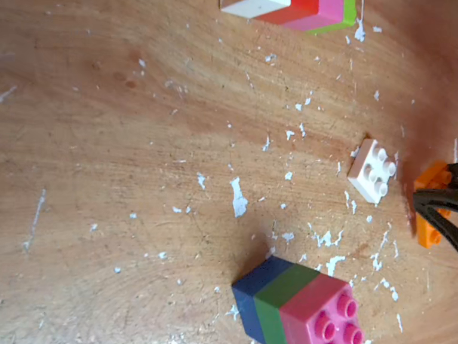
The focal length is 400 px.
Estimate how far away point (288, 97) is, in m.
0.234
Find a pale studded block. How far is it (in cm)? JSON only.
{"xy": [372, 170], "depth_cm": 27.9}
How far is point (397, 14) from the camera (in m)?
0.302
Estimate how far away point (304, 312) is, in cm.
18.1
